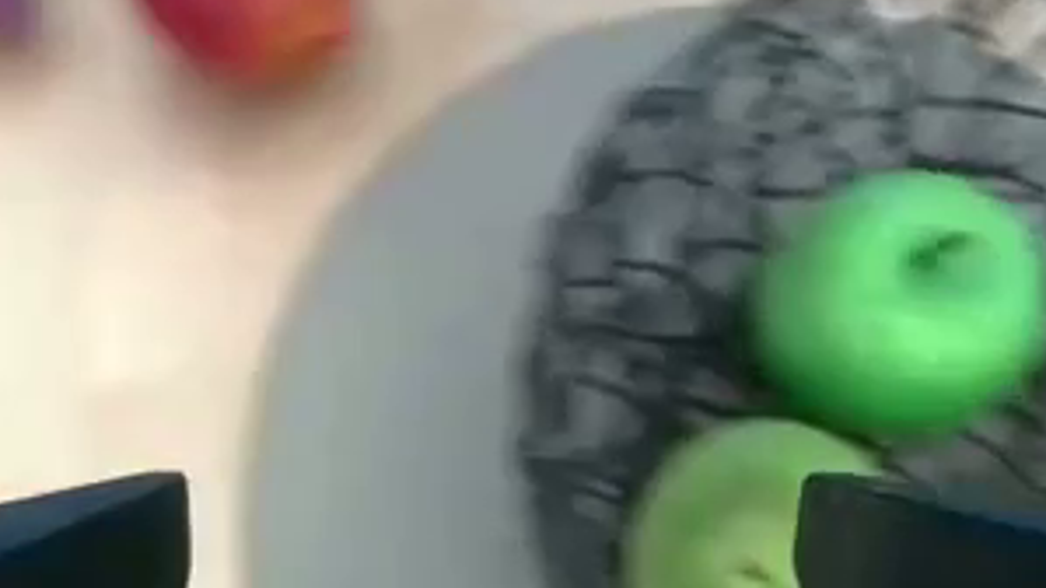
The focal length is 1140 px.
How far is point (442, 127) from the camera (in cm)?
41.4
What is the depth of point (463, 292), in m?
0.393
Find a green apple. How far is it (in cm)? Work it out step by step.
Pixel: (904, 295)
Edge pixels: (811, 213), (999, 401)
Apparent size = √((999 − 811)² + (401 − 213)²) = 266 px
Actual size ≈ 7.3 cm
Distance = focal length × actual size / apparent size = 1140 × 7.3 / 266 = 31.3 cm
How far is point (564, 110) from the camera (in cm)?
41.8
